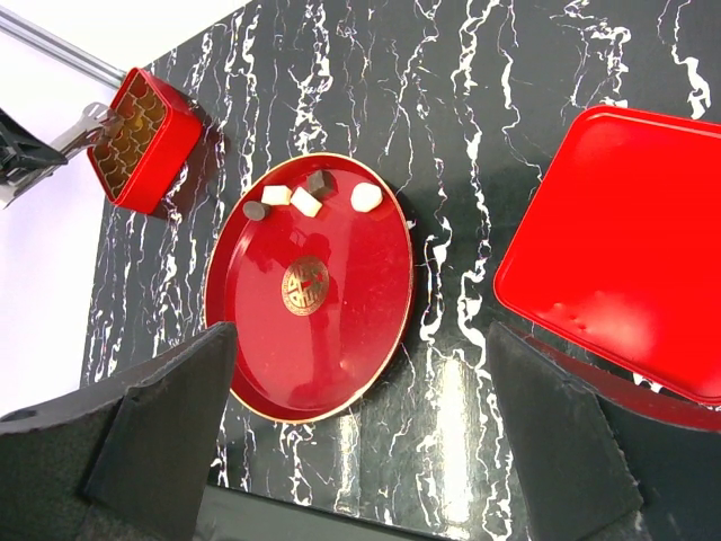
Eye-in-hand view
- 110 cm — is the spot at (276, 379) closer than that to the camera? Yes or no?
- yes
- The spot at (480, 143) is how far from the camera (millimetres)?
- approx. 428 mm
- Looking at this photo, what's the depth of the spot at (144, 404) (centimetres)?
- approx. 8.8 cm
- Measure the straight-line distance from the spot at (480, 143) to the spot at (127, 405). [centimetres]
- approx. 40.9 cm
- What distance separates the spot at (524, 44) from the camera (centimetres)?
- approx. 42.0 cm
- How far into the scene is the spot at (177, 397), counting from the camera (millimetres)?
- approx. 103 mm
